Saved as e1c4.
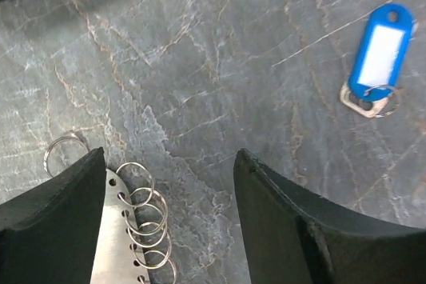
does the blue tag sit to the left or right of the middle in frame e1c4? right
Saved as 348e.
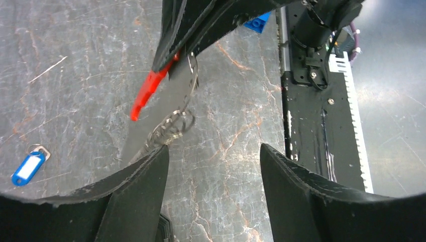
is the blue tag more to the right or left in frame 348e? left
